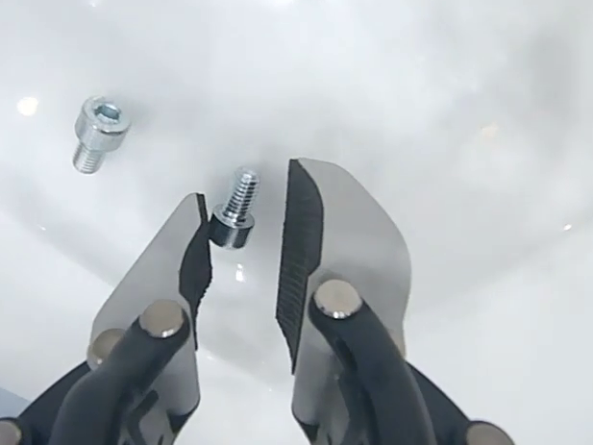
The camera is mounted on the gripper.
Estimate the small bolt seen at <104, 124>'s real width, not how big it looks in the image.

Approx. 1.3 cm

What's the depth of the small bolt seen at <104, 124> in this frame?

Approx. 13.1 cm

